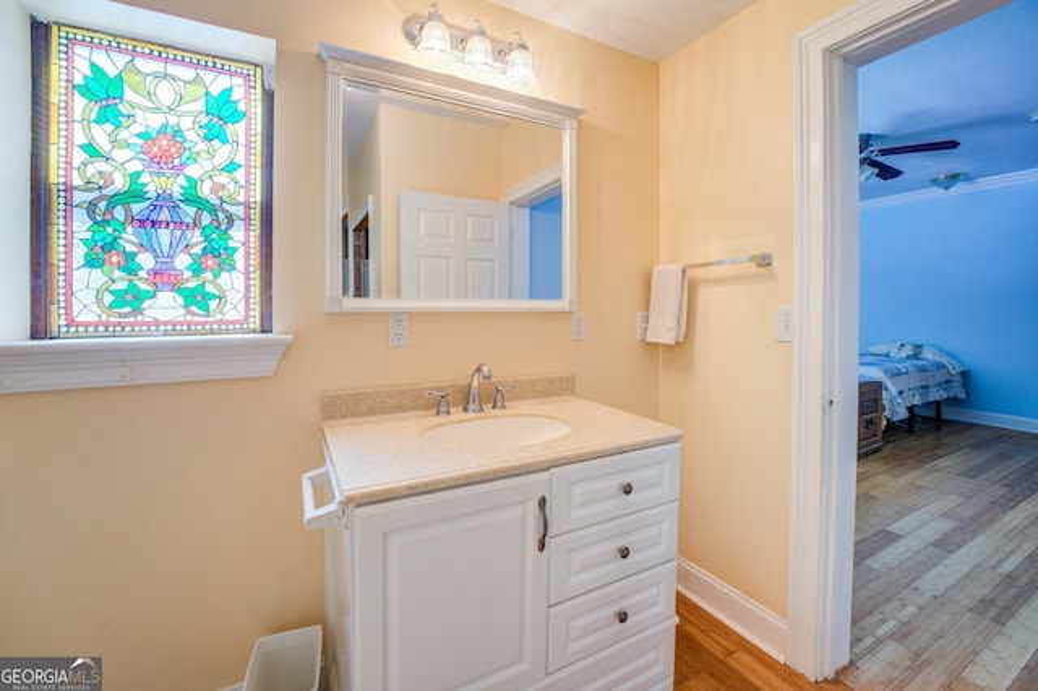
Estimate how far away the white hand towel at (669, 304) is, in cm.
185.1
